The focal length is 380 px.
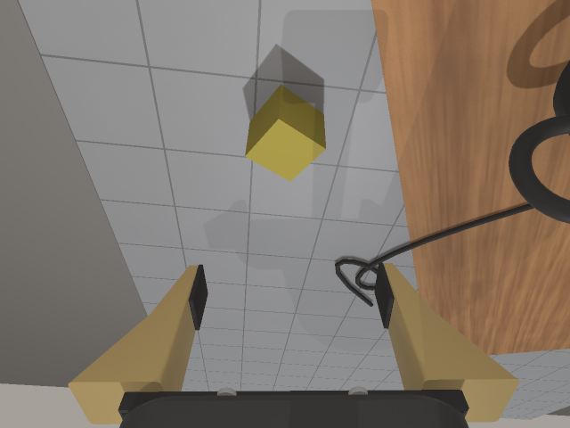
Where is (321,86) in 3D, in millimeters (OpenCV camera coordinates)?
(20, -70, 207)

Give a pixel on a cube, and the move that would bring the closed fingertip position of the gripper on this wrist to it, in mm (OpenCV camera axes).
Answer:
(286, 134), offset (-2, -67, 41)

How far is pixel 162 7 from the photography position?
17.8 centimetres

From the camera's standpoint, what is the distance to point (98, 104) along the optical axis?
220 millimetres

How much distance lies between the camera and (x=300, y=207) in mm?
286

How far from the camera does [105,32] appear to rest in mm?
187

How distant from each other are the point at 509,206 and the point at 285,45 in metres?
0.20

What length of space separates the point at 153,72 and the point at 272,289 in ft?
0.80

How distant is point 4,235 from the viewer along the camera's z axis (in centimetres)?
192.8

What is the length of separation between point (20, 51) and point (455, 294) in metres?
1.39

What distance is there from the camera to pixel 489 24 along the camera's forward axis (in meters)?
0.18

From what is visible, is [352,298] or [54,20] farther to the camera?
[352,298]

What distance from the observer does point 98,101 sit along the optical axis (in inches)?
8.59

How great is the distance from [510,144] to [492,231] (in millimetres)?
92

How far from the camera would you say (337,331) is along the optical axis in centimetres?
46.2

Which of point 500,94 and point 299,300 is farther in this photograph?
point 299,300

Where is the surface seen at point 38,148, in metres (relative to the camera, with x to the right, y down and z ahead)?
(-0.959, -0.255, 1.467)

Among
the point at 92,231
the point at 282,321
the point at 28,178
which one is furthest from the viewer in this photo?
the point at 92,231
